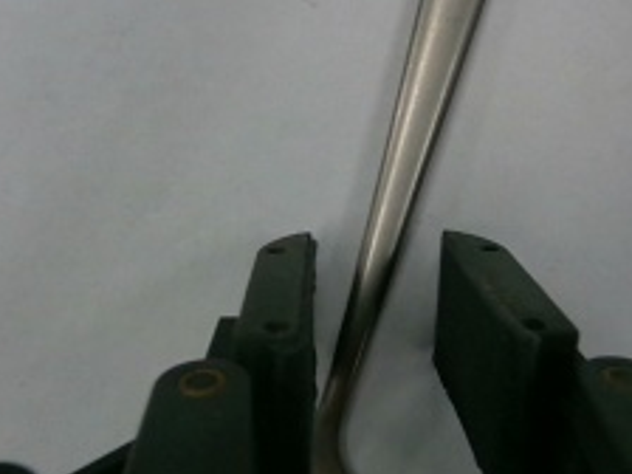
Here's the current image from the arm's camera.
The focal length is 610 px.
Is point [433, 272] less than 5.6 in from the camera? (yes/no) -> Yes.
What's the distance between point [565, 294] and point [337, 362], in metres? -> Estimated: 0.044 m.
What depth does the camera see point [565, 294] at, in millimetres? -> Somewhere near 110 mm.
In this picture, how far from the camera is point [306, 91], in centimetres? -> Point [306, 91] sits about 11.2 cm away.
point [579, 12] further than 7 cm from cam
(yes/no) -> Yes.
